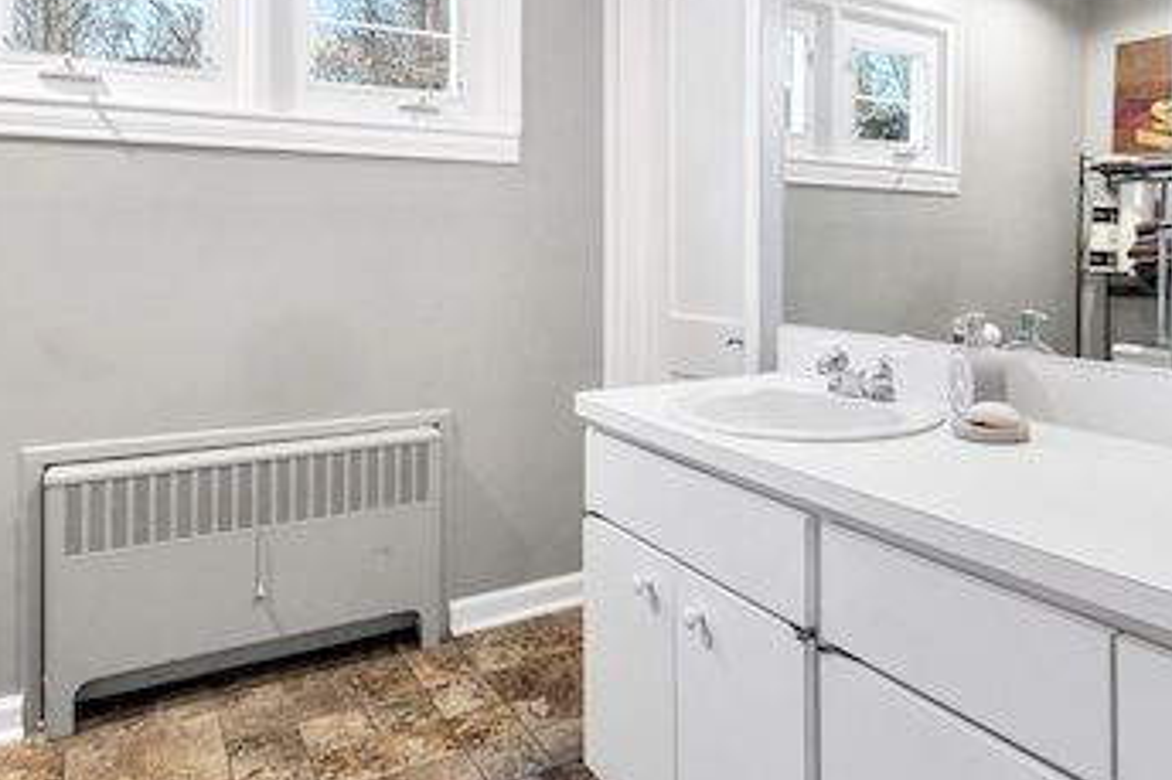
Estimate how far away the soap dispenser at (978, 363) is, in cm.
150.5
